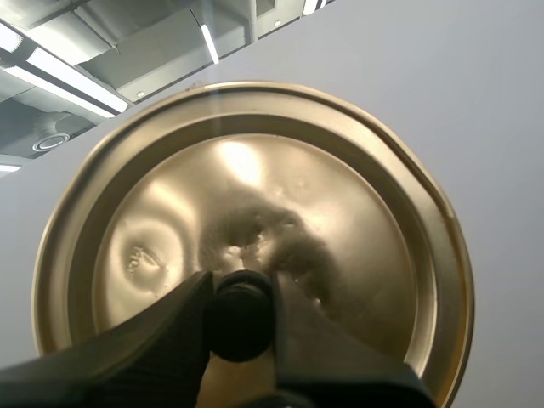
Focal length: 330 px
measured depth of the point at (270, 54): 33.8 centimetres.
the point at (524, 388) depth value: 33.8 centimetres.
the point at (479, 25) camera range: 33.5 centimetres.
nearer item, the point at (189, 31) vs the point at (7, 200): The point at (7, 200).
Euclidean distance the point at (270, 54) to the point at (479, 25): 21.7 centimetres.
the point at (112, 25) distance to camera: 206.8 centimetres.
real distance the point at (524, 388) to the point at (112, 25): 253.1 centimetres.
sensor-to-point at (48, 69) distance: 191.5 centimetres.
